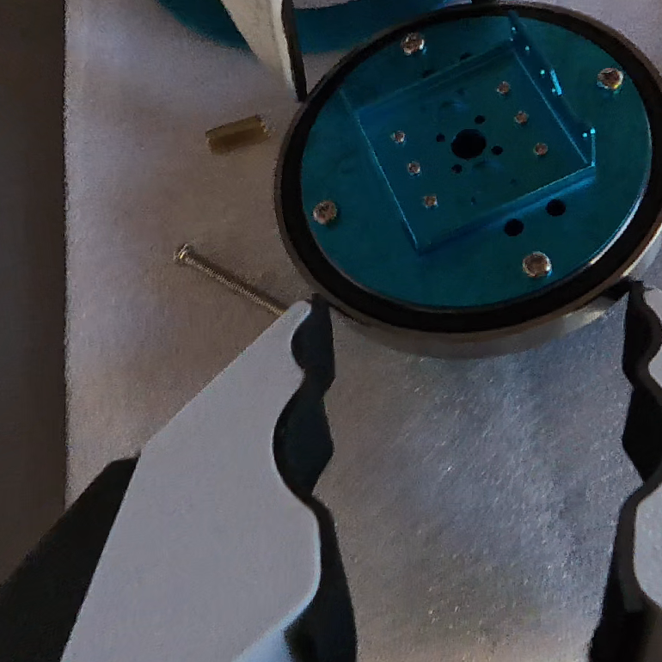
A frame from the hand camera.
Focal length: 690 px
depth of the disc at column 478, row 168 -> The disc at column 478, row 168 sits 15.2 cm from the camera.
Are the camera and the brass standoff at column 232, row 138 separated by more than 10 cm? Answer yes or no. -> Yes
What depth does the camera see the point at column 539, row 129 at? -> The point at column 539, row 129 has a depth from the camera of 15.1 cm.
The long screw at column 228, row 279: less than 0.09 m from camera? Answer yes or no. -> No
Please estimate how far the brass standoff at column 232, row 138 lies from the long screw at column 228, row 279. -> The long screw at column 228, row 279 lies at a distance from the brass standoff at column 232, row 138 of about 4.1 cm.
